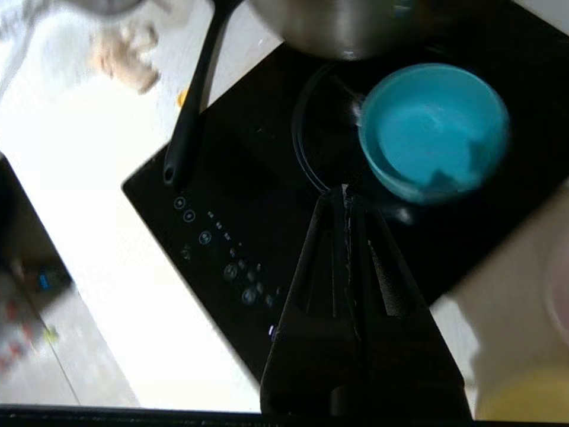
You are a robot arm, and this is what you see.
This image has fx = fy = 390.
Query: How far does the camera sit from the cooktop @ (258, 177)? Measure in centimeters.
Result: 39.6
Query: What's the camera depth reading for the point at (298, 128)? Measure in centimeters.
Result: 39.8
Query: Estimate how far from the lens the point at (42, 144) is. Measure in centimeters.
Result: 49.0
